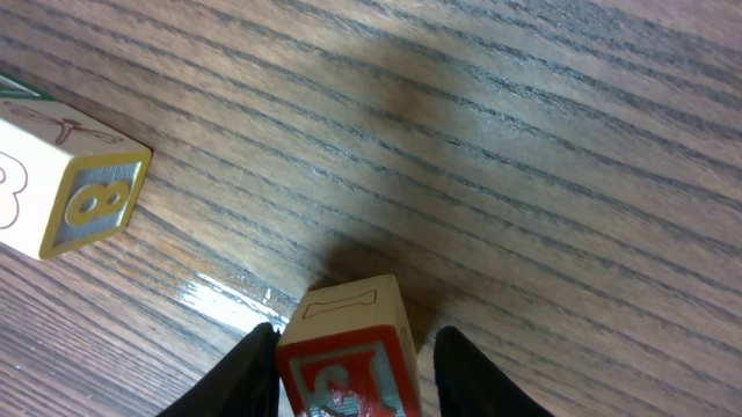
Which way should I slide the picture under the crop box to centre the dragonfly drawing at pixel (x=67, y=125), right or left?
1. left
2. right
2
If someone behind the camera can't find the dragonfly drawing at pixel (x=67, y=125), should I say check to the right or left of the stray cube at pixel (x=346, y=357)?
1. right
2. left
2
